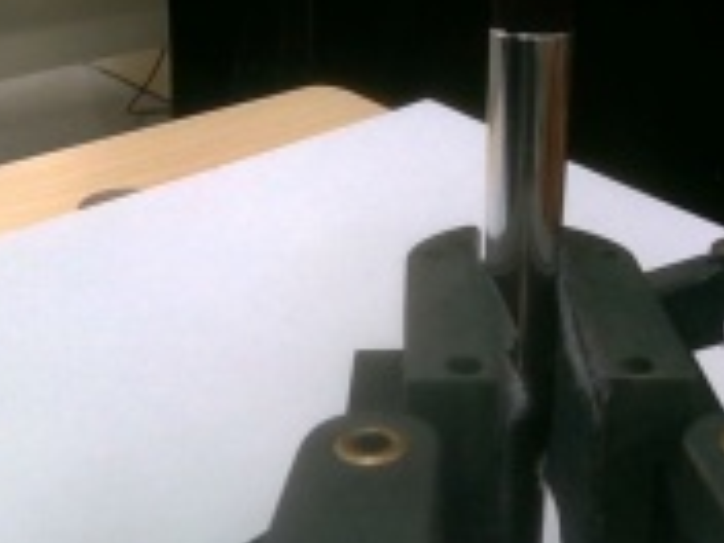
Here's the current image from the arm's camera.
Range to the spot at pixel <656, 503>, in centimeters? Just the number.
7.8

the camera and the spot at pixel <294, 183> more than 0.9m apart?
no

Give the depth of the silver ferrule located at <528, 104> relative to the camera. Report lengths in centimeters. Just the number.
8.6

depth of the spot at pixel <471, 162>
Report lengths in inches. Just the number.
22.5

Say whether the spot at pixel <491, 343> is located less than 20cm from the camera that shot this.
yes

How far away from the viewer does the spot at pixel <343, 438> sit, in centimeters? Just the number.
7.2

